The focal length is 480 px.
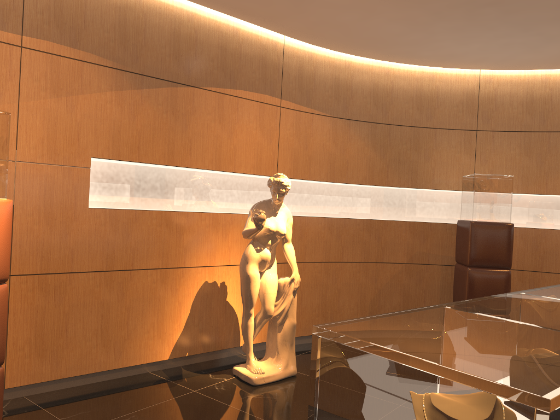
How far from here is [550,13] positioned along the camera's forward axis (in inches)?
163

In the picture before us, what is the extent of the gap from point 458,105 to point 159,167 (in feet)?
12.3

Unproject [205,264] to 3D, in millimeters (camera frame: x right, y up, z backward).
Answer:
(-705, -518, -4613)

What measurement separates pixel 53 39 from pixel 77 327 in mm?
2234

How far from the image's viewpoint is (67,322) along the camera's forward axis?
381 centimetres

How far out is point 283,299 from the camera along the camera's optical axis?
4.40 meters

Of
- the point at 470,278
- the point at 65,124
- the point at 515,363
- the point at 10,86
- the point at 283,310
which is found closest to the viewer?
the point at 515,363

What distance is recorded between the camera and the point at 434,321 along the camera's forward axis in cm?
144

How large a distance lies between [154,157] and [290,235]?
4.58 feet

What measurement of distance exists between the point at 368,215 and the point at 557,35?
103 inches

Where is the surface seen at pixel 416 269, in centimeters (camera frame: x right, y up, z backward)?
(167, -73, -592)

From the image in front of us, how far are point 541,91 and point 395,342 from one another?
566 centimetres

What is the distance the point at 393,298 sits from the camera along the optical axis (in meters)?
5.88

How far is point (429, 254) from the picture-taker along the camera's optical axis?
5929 millimetres

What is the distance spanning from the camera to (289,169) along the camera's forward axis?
5.25 meters

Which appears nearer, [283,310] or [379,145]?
[283,310]

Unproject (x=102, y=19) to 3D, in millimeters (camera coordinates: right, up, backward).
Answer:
(-1423, 1524, -3890)

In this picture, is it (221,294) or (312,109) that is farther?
(312,109)

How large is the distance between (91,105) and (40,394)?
2.28m

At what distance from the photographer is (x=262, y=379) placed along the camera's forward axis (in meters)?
4.16

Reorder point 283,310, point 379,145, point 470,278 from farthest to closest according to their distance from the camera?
1. point 379,145
2. point 470,278
3. point 283,310

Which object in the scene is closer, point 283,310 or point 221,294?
point 283,310

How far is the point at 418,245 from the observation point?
19.4 feet
